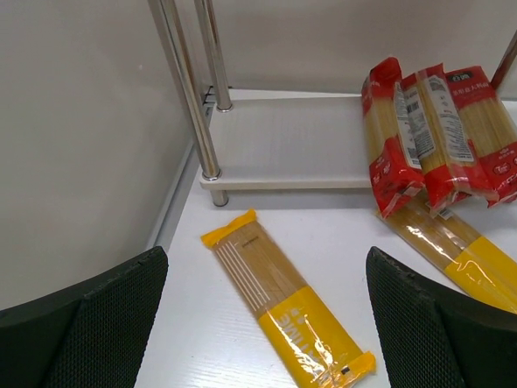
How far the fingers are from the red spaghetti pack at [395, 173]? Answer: About 333mm straight-line.
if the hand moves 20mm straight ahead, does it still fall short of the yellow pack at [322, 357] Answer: yes
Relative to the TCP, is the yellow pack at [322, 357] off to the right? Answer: yes
